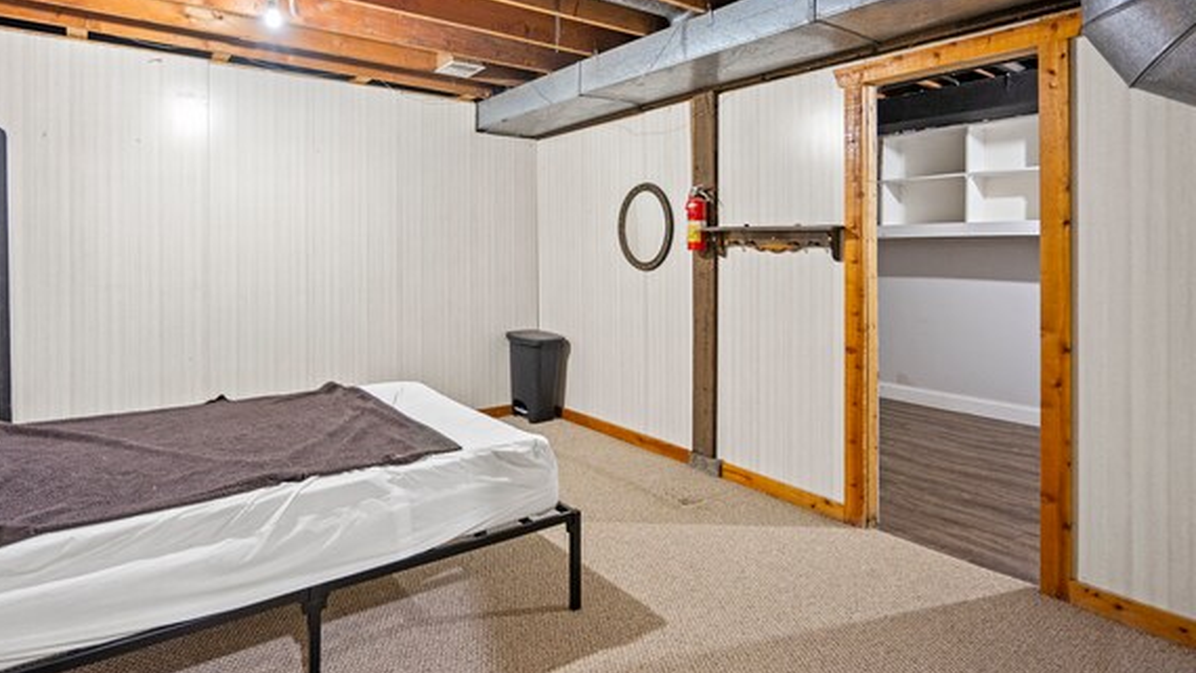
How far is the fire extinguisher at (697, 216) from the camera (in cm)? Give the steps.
Edges: (699, 187), (694, 252)
Real size ≈ 39.8 cm
Size in the image = √((699 - 694)² + (252 - 187)²) = 65 px
Focal length ≈ 660 px
Distance from the camera = focal length · real size / size in the image = 660 · 39.8 / 65 = 404.1 cm
